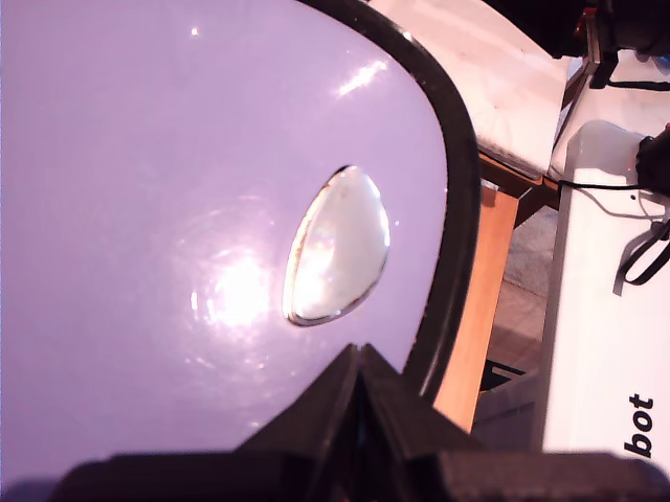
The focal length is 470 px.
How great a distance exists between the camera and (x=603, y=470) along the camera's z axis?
0.177ft

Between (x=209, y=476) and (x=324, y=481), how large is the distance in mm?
32

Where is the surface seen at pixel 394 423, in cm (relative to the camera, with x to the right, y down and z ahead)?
(1.0, 3.2, 8.8)

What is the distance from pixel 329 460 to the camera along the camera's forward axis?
0.281 feet

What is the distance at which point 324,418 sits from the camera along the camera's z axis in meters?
0.09

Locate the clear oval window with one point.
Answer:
[337, 245]

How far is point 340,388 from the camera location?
10.3 centimetres

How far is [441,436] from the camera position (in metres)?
0.08

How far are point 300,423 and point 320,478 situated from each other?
0.040 ft

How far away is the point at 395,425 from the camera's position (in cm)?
8.8

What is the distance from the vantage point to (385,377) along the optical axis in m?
0.11

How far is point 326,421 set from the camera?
3.53 inches

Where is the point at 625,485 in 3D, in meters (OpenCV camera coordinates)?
(0.031, 0.026, 0.051)
